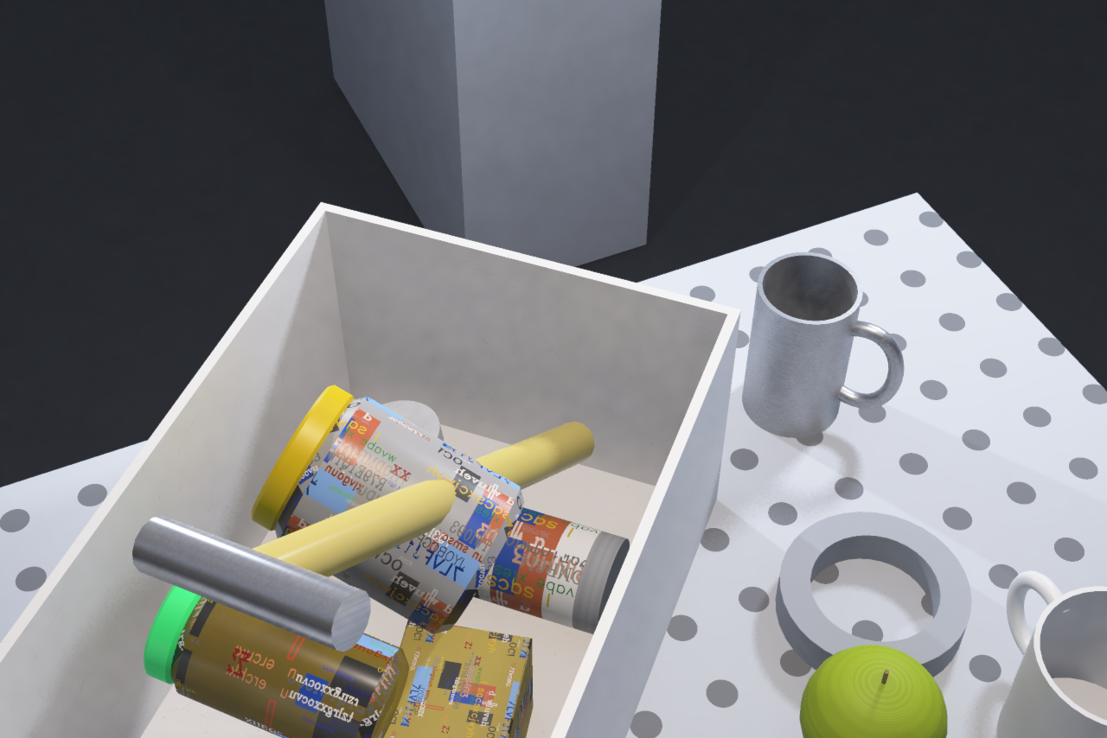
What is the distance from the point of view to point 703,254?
7.899 feet

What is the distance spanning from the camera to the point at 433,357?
3.208 ft

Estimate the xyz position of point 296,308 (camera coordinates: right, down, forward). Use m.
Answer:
(-0.152, -0.036, 0.915)

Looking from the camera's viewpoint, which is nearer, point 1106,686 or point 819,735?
point 819,735

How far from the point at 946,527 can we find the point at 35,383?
1.59 metres

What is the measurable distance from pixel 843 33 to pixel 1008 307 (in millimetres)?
1813

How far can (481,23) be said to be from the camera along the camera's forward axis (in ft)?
6.53

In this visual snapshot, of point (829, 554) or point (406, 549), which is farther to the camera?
point (829, 554)

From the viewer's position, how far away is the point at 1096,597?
2.732 ft

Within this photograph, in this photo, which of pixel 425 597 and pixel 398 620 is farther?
pixel 398 620

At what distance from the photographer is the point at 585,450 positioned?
0.90 meters

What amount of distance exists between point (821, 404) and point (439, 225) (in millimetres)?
1414

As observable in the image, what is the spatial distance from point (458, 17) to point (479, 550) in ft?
4.31

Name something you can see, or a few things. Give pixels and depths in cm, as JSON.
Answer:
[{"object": "jar", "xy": [273, 671], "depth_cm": 73.7}]

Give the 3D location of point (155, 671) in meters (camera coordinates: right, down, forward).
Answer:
(-0.195, 0.148, 0.756)

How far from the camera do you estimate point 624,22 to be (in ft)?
6.86

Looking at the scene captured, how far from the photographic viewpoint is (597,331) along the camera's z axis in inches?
35.71

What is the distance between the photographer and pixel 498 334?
940 mm
